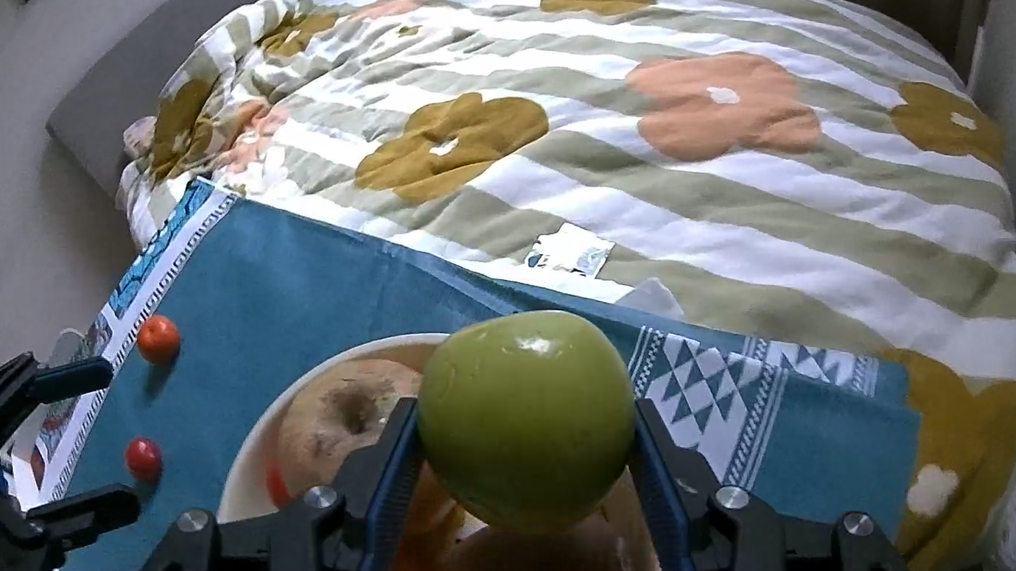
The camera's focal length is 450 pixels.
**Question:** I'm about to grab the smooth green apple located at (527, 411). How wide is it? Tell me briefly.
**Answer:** Best guess: 1.9 inches.

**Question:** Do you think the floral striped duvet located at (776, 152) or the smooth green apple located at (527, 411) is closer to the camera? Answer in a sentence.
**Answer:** The smooth green apple is in front.

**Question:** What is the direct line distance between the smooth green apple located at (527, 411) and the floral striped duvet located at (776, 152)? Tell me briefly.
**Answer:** 21.2 inches or so.

